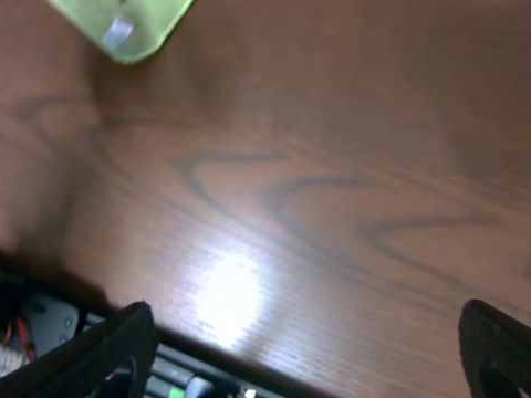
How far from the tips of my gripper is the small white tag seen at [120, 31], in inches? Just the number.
15.7

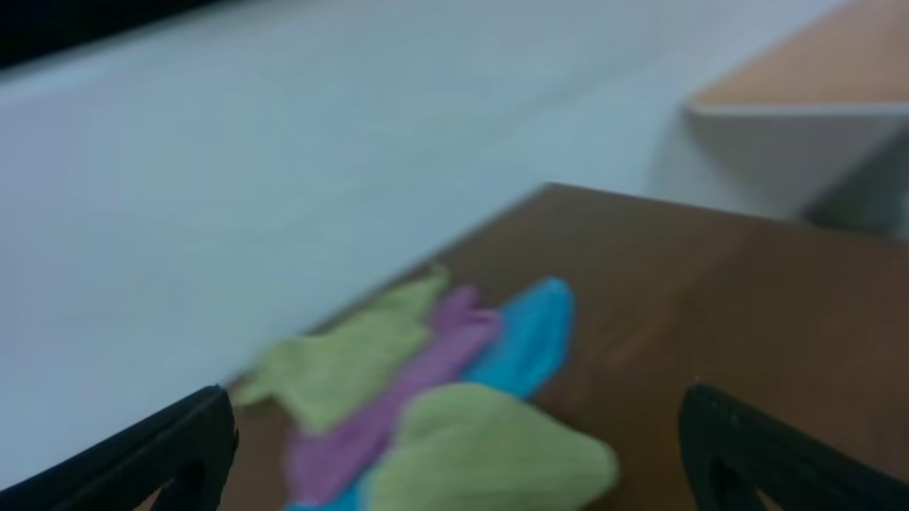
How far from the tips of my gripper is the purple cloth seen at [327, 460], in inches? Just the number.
11.0

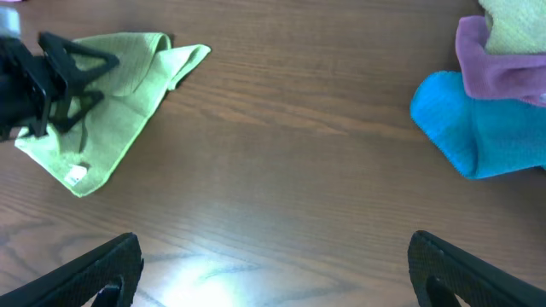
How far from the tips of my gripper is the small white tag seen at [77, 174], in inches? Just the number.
16.4

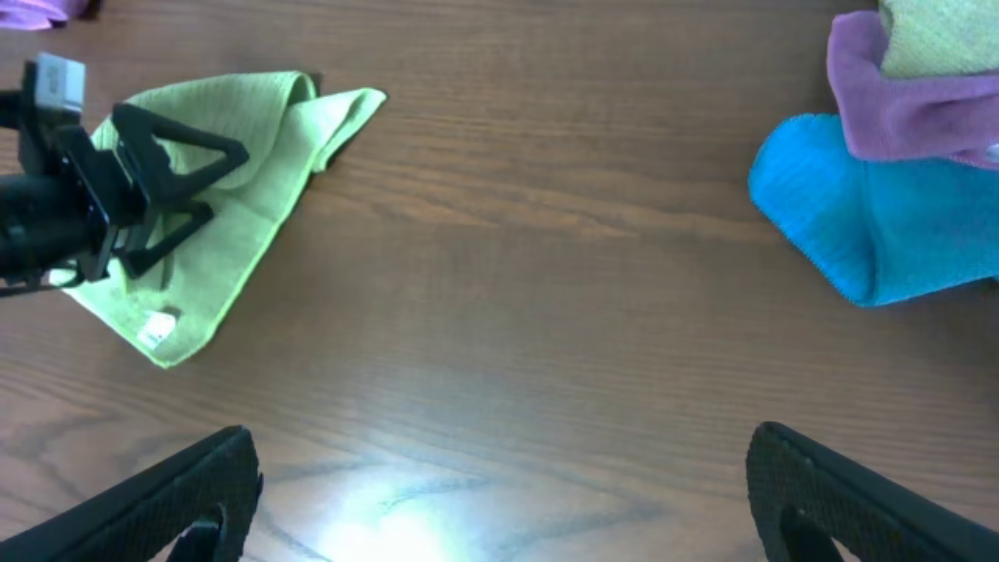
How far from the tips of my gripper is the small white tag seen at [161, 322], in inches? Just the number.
16.6

